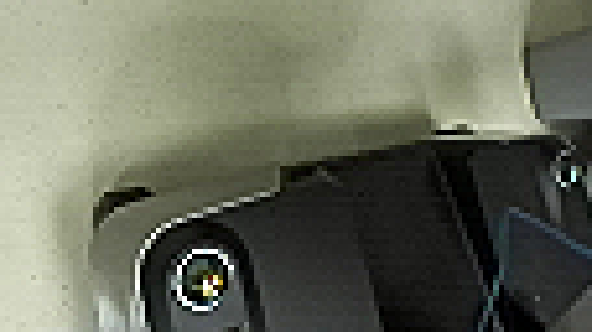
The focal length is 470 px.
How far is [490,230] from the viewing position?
23.07 inches

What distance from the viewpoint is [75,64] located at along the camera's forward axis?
64.8 centimetres

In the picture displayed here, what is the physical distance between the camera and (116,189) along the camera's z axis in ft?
2.164

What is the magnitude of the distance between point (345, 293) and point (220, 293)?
0.134 meters

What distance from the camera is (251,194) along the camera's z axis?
0.468 metres

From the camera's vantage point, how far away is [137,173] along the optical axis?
0.673 m

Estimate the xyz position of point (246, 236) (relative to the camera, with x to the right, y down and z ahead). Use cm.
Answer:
(-4.6, 6.6, 44.8)

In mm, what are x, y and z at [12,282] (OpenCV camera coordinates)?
(-352, 145, 605)

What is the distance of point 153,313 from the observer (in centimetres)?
40.2

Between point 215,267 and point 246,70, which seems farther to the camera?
point 246,70

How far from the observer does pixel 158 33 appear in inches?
27.57

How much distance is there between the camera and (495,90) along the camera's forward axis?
3.479 feet

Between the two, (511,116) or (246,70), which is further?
(511,116)

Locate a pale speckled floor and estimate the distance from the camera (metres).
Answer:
(70, 59), 0.646 metres

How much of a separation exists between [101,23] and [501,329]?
671 mm

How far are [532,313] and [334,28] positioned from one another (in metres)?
0.558

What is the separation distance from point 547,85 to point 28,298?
109.1cm

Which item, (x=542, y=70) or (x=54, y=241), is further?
(x=542, y=70)
